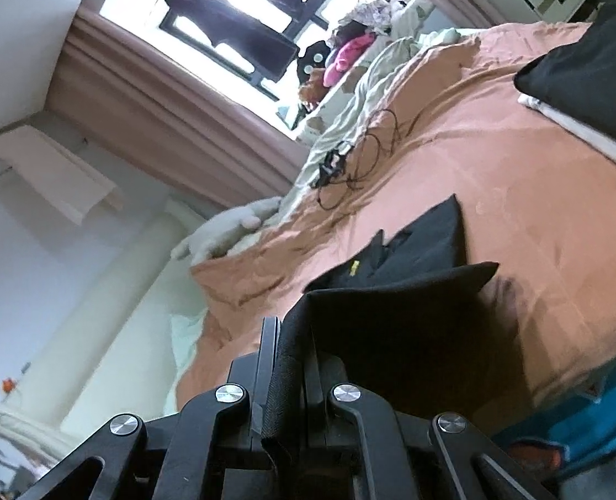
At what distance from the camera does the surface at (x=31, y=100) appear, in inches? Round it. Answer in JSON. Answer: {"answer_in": 63}
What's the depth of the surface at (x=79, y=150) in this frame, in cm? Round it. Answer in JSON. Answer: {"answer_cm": 196}
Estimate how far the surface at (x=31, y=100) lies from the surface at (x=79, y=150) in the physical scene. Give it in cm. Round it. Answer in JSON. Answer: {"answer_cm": 56}
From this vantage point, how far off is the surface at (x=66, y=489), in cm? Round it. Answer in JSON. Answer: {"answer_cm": 4}
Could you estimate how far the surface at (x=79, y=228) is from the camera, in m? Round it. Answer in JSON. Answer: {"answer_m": 1.67}
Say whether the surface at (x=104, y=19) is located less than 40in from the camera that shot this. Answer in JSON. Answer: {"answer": false}
